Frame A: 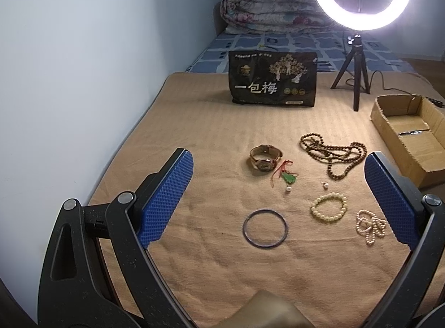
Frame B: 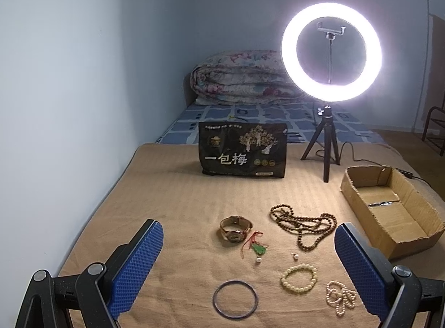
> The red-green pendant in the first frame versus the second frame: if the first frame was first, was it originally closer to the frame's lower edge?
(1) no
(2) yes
(1) no
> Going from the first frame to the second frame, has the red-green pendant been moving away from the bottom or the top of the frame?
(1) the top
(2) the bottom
(1) the top
